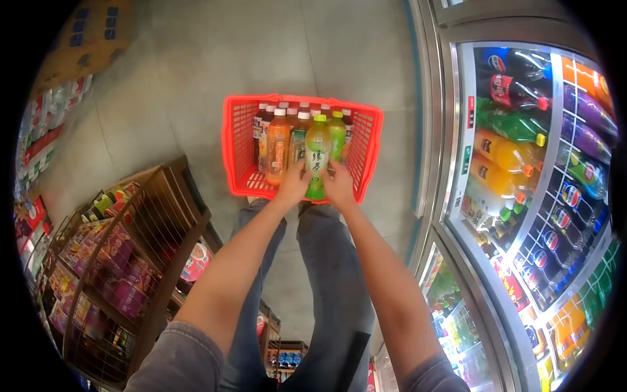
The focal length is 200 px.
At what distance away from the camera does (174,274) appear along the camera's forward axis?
20.52 inches

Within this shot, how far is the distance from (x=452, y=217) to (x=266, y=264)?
0.663m

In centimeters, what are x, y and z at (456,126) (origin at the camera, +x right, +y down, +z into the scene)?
(39.3, -18.7, 45.8)

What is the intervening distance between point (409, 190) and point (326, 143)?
1.676ft

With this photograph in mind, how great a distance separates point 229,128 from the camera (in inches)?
18.50

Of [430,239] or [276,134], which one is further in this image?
[430,239]

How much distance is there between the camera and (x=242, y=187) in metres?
0.590

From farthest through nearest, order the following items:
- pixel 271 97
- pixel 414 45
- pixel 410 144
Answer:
pixel 410 144, pixel 414 45, pixel 271 97

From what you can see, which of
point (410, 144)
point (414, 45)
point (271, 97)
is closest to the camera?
point (271, 97)

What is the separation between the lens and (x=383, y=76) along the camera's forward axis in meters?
0.591

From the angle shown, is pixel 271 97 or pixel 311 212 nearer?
pixel 271 97

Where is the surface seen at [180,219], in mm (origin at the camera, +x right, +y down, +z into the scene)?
(-535, 107, 641)

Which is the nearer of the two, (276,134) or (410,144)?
(276,134)

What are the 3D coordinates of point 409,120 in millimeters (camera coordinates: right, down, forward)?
(332, -263, 662)

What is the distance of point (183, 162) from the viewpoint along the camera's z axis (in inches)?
26.92

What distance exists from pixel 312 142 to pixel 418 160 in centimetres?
44.9

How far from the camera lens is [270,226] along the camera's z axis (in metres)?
0.358

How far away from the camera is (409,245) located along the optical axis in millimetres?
991

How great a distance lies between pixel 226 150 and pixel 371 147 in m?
0.385

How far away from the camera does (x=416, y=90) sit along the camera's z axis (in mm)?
590

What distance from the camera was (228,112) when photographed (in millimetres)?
445

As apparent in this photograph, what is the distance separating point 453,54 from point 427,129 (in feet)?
0.937

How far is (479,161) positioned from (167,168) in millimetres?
1078
